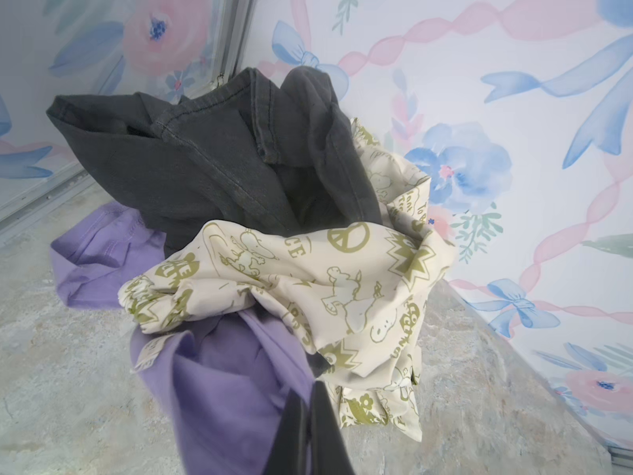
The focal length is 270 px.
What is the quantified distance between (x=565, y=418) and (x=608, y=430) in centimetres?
15.0

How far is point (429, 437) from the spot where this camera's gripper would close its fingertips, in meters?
0.442

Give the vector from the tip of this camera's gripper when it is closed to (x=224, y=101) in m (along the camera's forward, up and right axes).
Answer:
(0.128, 0.158, -0.073)

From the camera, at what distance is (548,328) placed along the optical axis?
0.535 meters

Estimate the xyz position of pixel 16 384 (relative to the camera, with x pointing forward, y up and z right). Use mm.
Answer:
(229, -125, -275)

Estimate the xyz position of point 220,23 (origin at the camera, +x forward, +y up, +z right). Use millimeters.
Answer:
(410, 306, -149)

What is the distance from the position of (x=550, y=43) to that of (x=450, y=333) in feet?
1.389

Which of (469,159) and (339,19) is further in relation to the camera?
(469,159)

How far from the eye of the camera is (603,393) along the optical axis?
572mm

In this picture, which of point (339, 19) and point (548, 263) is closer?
point (339, 19)

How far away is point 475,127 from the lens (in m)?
0.375

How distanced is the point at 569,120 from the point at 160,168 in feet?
1.463

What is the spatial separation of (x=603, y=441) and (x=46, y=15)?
1.203 m

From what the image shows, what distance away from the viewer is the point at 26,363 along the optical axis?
236 millimetres

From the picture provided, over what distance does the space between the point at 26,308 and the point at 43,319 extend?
0.018 metres

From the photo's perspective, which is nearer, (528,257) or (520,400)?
(528,257)

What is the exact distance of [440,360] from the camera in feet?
1.571

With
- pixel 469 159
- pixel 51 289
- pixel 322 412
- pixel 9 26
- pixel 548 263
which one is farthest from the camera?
pixel 548 263

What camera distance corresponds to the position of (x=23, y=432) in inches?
8.71

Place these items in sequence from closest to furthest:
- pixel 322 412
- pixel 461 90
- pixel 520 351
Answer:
pixel 322 412 < pixel 461 90 < pixel 520 351

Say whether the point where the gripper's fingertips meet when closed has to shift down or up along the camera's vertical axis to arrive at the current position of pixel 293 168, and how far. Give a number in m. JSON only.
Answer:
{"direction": "up", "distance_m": 0.107}

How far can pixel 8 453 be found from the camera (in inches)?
8.40

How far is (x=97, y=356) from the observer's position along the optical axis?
0.857 ft

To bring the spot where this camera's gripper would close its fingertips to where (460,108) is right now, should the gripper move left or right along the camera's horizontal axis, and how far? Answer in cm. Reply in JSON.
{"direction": "right", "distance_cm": 19.7}

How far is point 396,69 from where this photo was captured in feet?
1.227

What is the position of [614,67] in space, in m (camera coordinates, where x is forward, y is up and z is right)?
(0.286, 0.161, 0.302)

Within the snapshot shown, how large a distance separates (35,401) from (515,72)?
59.3 centimetres
